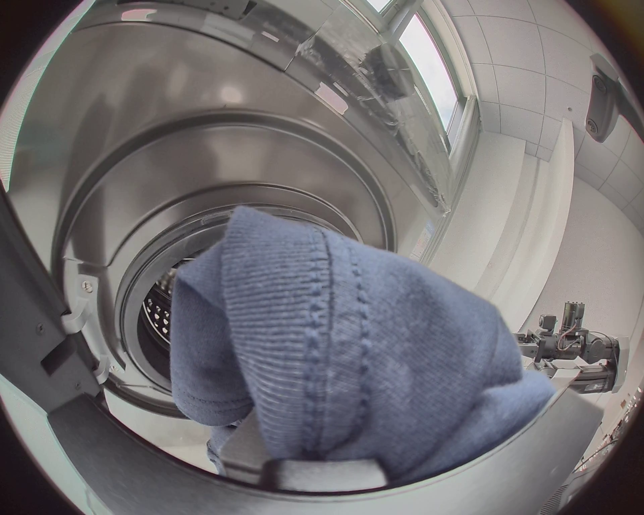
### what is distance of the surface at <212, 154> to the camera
9.3 cm

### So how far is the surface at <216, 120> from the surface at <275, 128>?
4.1 cm

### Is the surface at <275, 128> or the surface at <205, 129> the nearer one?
the surface at <205, 129>

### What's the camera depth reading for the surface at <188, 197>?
9.8 cm

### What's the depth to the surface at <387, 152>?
15.9 cm

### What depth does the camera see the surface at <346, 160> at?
14.6 cm

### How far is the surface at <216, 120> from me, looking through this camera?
8.2 cm

